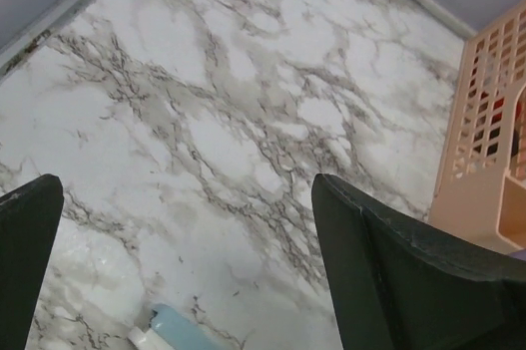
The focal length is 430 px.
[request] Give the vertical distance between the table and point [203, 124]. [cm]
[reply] It's 0.0 cm up.
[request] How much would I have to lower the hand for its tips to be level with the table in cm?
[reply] The drop is 22.9 cm.
